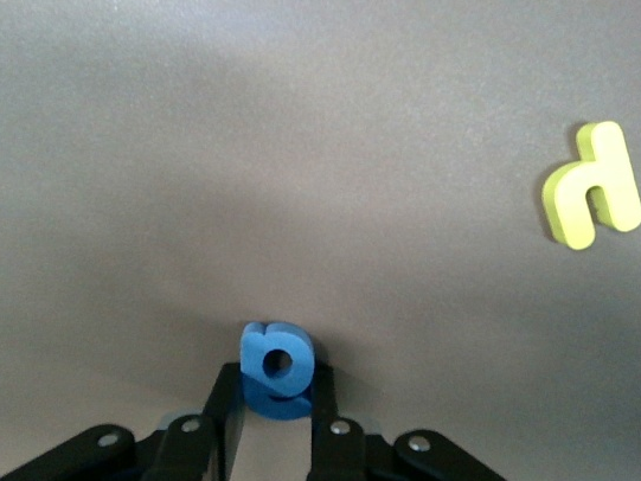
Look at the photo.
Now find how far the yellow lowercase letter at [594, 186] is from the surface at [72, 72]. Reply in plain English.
I'd say 15.6 centimeters.

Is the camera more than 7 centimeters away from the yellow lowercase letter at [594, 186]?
Yes

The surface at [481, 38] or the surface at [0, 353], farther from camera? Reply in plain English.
the surface at [0, 353]

